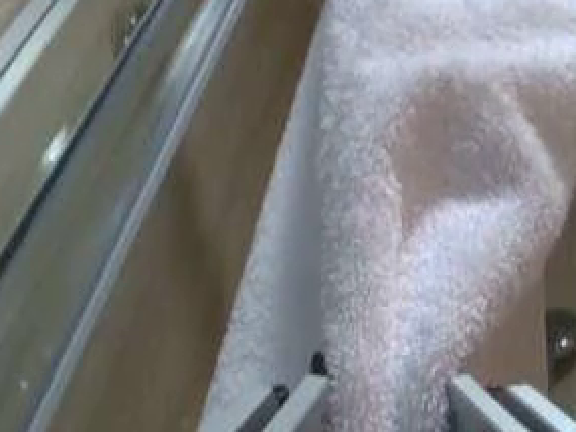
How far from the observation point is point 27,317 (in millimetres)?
429

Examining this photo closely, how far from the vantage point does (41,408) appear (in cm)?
38.4

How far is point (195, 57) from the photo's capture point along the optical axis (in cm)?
54.5

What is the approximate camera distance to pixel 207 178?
1.188 meters

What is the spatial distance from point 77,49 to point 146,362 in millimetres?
364

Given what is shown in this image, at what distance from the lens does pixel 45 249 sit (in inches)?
18.01

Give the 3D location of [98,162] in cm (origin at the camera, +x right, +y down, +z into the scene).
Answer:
(-13.8, -3.1, 49.6)

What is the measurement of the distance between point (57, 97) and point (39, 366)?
1.837 ft

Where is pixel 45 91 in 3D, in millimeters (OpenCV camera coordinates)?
(-318, -125, 894)

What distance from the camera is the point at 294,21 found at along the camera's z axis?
1.430 meters

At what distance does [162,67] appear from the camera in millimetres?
543

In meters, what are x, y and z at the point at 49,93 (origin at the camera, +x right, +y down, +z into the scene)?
(-0.315, -0.124, 0.900)

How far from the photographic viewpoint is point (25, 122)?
0.862 m

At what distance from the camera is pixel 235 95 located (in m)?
1.275
